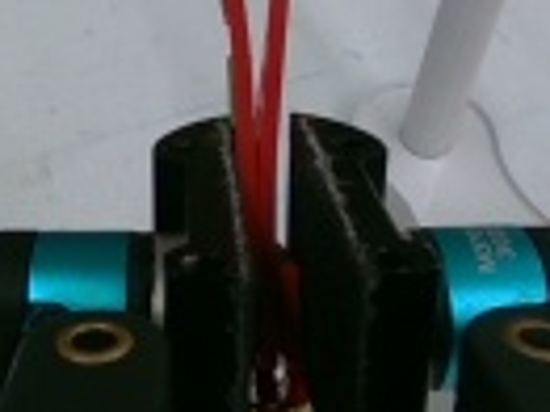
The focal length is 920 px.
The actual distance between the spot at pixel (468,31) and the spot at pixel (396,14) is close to 121 mm.
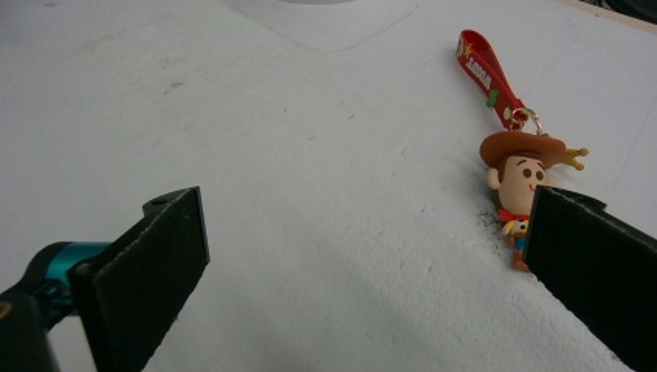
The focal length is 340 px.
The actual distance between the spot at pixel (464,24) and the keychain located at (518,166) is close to 194 mm.
